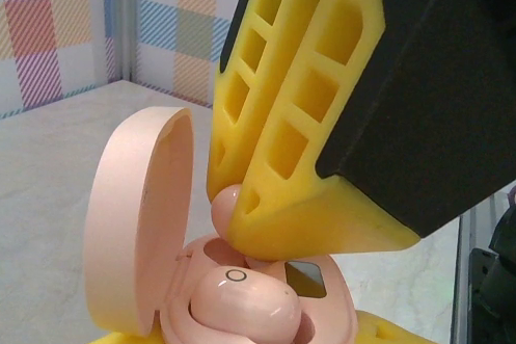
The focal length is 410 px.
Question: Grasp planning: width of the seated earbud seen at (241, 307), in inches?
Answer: That'd be about 0.5 in.

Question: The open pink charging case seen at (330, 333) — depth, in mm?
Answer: That's 72 mm.

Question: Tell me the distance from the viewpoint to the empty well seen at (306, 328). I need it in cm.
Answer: It's about 7.6 cm away.

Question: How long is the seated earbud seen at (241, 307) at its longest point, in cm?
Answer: Estimated 2.0 cm.

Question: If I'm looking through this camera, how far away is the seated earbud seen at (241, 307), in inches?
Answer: 2.8 in from the camera.

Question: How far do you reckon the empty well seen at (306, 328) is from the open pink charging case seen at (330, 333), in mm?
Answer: Best guess: 5 mm.

